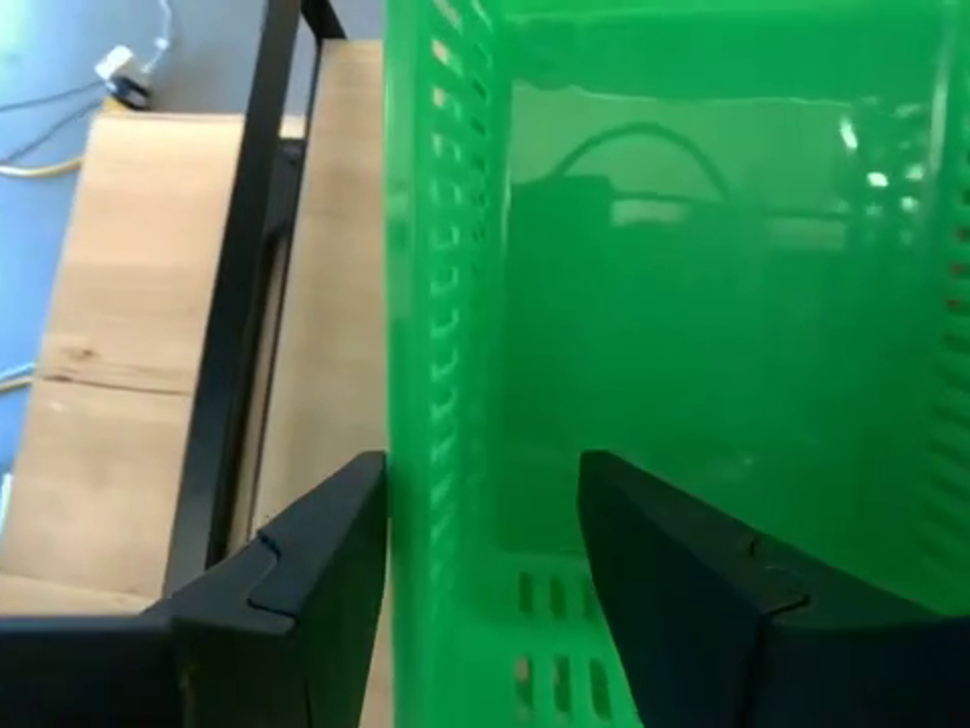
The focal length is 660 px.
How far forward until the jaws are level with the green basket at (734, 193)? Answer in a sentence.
The along-axis distance from the fingertips to the green basket at (734, 193) works out to 7.0 cm.
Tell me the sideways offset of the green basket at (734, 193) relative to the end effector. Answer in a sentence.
With respect to the gripper tips, the lateral displacement of the green basket at (734, 193) is 6.4 cm right.
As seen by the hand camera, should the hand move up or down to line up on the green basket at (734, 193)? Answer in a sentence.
In my own camera frame, to point at the green basket at (734, 193) I have to go up.
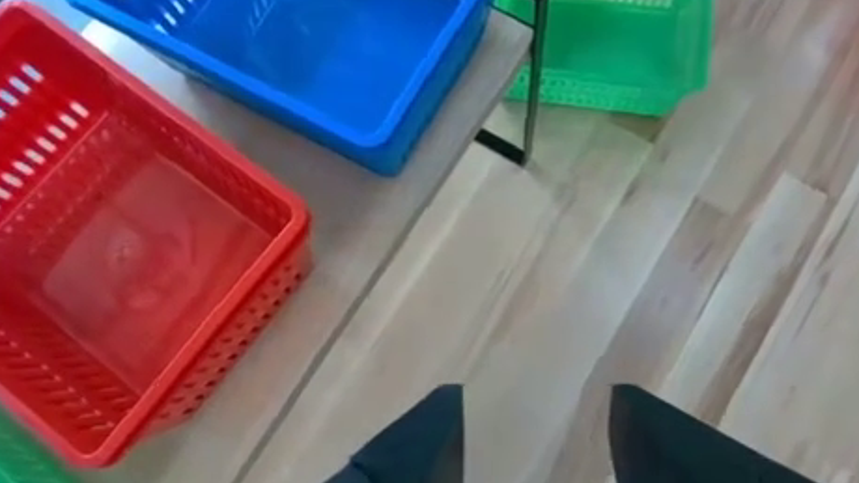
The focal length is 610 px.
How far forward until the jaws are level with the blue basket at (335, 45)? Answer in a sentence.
The along-axis distance from the fingertips to the blue basket at (335, 45) works out to 20.9 cm.
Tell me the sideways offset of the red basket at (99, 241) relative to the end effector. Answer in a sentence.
With respect to the gripper tips, the lateral displacement of the red basket at (99, 241) is 18.7 cm left.
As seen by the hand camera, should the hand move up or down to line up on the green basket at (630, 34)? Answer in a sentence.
In my own camera frame, to point at the green basket at (630, 34) I have to go up.
